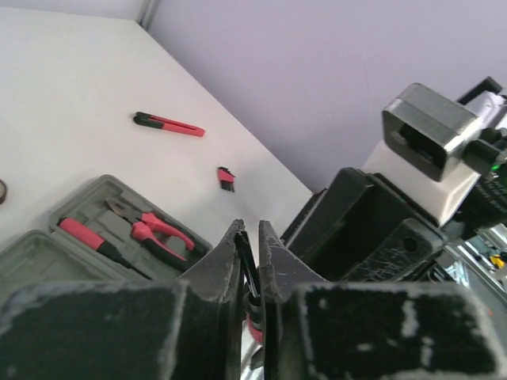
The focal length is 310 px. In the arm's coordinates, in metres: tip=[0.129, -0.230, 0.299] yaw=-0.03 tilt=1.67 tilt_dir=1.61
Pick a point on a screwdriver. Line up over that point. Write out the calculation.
Screwdriver: pixel (69, 225)
Going straight down, the gripper lands: below the image
Offset right in the image ≈ -0.096 m
Offset up in the image ≈ 0.149 m
Image right, in the arm's axes = (cos(yaw), sin(yaw)) = (cos(-0.03), sin(-0.03)) = (1.000, -0.030)
Image up, in the arm's axes = (-sin(yaw), cos(yaw)) = (0.030, 1.000)
Move = offset right · image right + offset up · image up = -0.096 · (1.000, -0.030) + 0.149 · (0.030, 1.000) = (-0.092, 0.152) m
Goal = tip + move = (0.129, -0.230) + (-0.092, 0.152) = (0.037, -0.078) m
Length of the move = √((-0.092)² + 0.152²) = 0.178 m
Already lined up (within 0.02 m)? 0.178 ≥ 0.02, so no
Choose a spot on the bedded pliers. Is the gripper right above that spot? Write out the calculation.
Bedded pliers: pixel (145, 223)
Going straight down, the gripper lands: below the image
Offset right in the image ≈ -0.010 m
Offset up in the image ≈ 0.197 m
Image right, in the arm's axes = (cos(yaw), sin(yaw)) = (cos(-0.03), sin(-0.03)) = (1.000, -0.030)
Image up, in the arm's axes = (-sin(yaw), cos(yaw)) = (0.030, 1.000)
Move = offset right · image right + offset up · image up = -0.010 · (1.000, -0.030) + 0.197 · (0.030, 1.000) = (-0.004, 0.197) m
Goal = tip + move = (0.129, -0.230) + (-0.004, 0.197) = (0.125, -0.033) m
Length of the move = √((-0.004)² + 0.197²) = 0.197 m
Lined up (within 0.02 m)? 0.197 ≥ 0.02, so no
